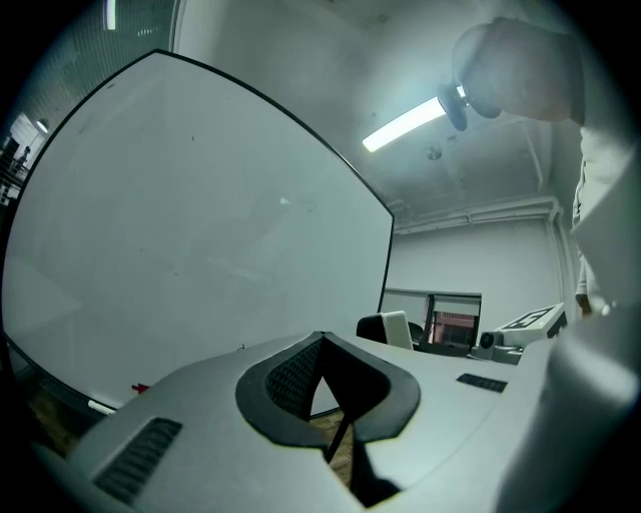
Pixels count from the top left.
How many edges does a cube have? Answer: Twelve edges
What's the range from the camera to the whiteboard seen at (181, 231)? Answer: around 22.0 centimeters
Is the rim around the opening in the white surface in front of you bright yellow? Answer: No, the rim around that opening is black.
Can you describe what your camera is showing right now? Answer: A wide, fisheye view of an indoor room shows a big black-edged white board on the left, a white surface with a black-rimmed opening in front, and a blurry hand at the upper right.
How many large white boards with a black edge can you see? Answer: Just one
